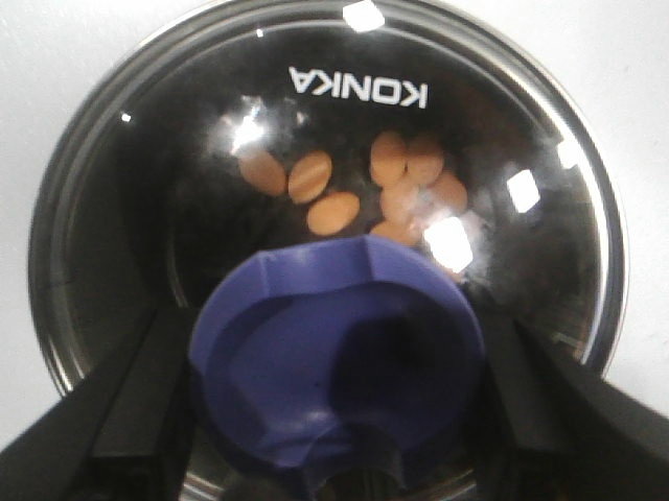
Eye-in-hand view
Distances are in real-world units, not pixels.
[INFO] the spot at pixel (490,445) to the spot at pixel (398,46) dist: 10 centimeters.
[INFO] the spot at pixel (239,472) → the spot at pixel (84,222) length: 9 centimeters.
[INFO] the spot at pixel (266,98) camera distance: 14 centimeters.
